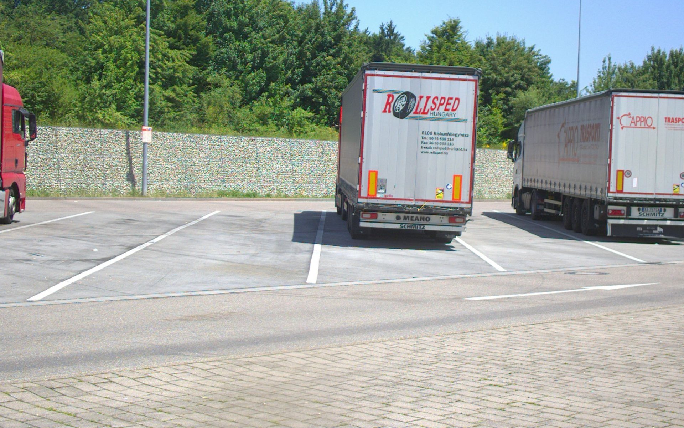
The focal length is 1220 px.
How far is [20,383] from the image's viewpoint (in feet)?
29.1

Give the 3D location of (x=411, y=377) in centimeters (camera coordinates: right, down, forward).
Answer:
(52, 121, 893)

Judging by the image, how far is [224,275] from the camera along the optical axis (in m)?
19.5

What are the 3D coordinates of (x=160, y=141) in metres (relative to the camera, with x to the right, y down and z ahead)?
(-7.04, -2.67, 48.04)

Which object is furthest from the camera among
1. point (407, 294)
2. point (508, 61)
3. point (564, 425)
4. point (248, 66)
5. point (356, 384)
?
point (508, 61)

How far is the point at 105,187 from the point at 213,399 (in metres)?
40.0

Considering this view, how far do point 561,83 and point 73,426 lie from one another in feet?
226

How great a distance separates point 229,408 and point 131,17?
46374 mm

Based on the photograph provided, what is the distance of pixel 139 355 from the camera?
10.4 m

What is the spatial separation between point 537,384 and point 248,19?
164 ft

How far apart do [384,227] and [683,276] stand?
9306mm

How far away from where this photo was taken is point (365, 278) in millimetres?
20208

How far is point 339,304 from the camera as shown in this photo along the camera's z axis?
15613 mm

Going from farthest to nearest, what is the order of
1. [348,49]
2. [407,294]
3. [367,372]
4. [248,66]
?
1. [348,49]
2. [248,66]
3. [407,294]
4. [367,372]

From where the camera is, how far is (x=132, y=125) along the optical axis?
49.7 meters

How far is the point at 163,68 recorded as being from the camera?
173 feet

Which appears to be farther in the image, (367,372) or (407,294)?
(407,294)

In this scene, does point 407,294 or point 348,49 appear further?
point 348,49

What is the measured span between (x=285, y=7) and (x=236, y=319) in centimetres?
4693

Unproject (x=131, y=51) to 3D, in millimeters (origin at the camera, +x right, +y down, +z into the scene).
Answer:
(-8774, -6629, 51405)

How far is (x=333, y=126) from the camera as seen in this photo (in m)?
57.8

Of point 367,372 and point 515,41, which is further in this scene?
point 515,41

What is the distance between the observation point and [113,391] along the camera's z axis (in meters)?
7.96
